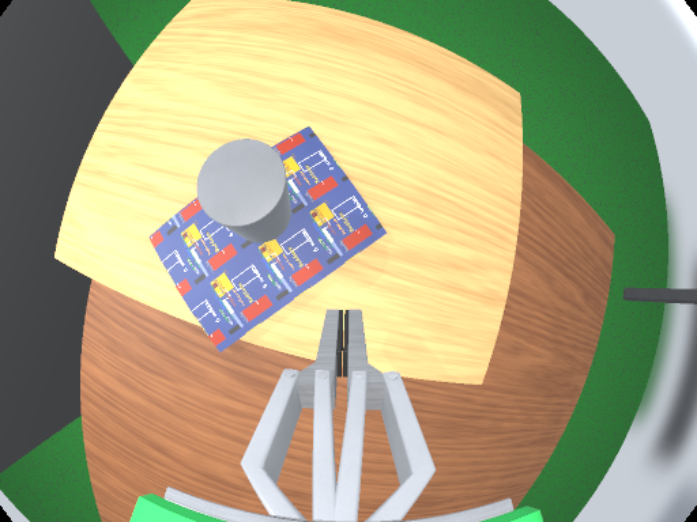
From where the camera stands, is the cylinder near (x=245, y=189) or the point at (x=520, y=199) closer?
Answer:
cylinder near (x=245, y=189)
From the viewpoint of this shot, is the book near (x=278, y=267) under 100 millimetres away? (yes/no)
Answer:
No.
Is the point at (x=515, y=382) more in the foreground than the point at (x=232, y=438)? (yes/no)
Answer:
No.
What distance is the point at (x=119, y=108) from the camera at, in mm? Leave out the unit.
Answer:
192
